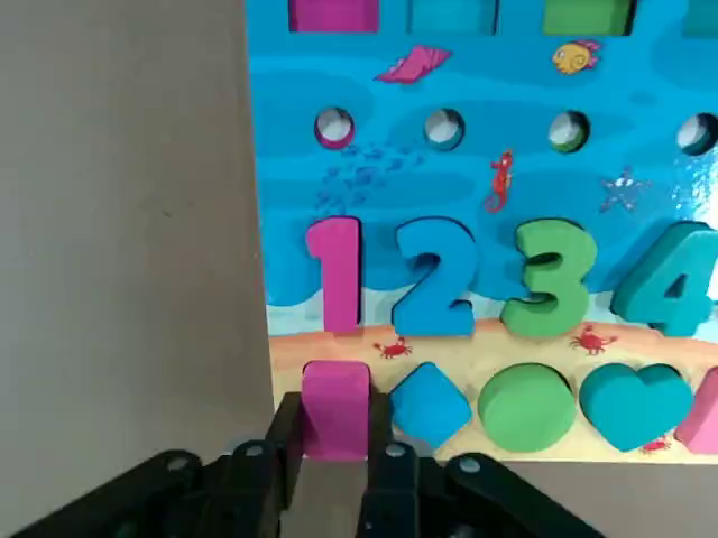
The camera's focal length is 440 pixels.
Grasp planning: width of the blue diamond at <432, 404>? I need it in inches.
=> approximately 1 inch
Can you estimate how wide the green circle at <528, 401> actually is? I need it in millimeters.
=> approximately 32 millimeters
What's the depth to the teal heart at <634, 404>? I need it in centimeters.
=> approximately 15 centimeters
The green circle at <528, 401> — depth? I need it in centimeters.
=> approximately 15 centimeters
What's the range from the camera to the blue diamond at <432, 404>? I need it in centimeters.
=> approximately 15 centimeters
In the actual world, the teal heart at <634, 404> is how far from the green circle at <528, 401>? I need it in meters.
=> approximately 0.04 meters
